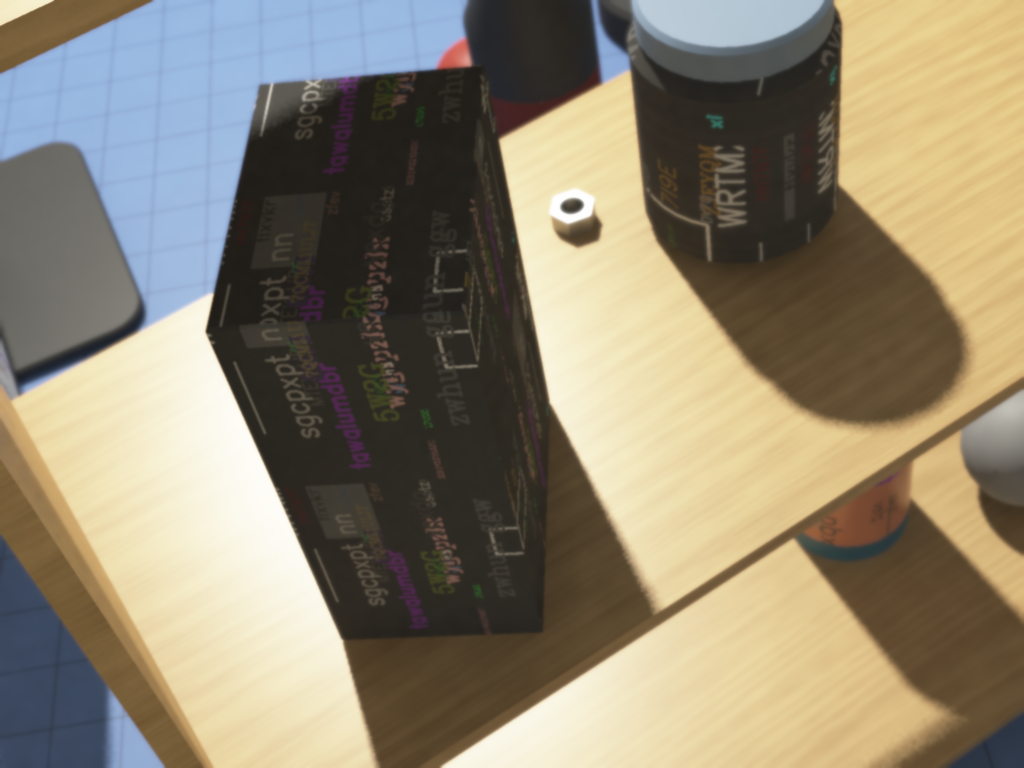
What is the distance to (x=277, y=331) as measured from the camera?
390 mm

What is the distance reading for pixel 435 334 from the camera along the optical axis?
389 millimetres

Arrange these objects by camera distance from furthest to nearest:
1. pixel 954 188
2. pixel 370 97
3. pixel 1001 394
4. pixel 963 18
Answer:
pixel 963 18 > pixel 954 188 > pixel 1001 394 > pixel 370 97

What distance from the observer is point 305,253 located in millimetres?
403

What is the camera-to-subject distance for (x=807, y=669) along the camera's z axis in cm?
80.1

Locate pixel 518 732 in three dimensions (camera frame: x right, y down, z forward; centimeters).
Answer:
(0.3, 18.0, 80.1)

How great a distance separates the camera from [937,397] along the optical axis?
0.538 meters

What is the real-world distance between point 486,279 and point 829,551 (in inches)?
18.30

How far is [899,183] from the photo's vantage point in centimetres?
60.7

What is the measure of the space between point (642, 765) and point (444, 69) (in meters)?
0.447

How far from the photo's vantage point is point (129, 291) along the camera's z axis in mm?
1048

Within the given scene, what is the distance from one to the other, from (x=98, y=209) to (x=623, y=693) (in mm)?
544

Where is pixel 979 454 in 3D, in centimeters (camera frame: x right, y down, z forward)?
(24.6, 3.7, 81.5)

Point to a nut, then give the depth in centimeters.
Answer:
[569,206], 61.9 centimeters

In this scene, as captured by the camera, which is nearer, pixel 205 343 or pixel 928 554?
pixel 205 343

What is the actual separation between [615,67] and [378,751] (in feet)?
2.474

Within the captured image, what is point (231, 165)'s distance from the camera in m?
1.132

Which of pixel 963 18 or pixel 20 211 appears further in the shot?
pixel 20 211
